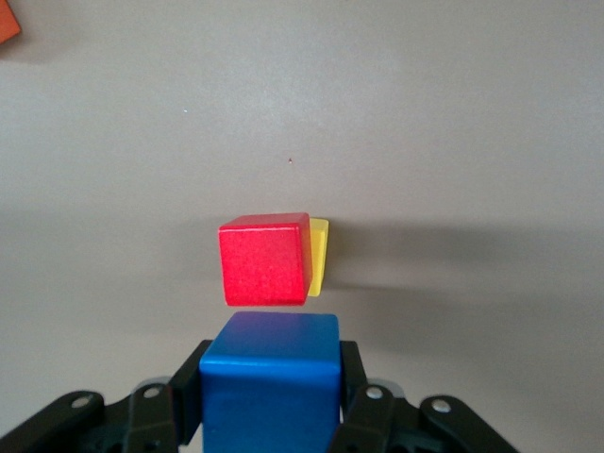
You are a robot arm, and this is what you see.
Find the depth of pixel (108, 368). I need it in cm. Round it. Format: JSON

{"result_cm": 35}

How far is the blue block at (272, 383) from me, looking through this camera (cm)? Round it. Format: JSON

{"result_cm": 12}

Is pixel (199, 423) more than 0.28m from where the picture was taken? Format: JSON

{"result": false}

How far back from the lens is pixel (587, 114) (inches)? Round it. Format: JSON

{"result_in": 10}

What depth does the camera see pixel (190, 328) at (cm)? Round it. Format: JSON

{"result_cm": 34}

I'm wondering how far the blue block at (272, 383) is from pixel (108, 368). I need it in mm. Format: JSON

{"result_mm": 306}

